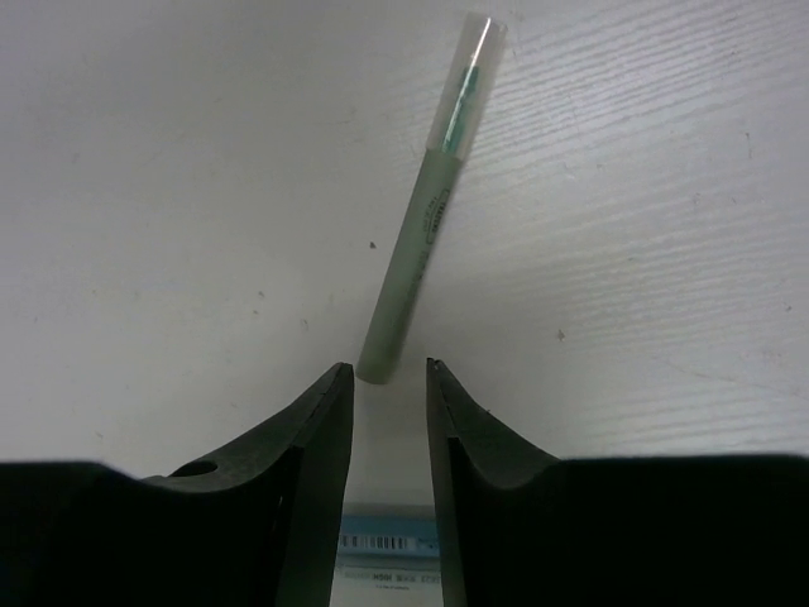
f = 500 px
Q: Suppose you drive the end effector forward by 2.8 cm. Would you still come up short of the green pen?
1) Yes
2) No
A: 1)
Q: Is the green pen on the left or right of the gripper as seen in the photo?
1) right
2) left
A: 1)
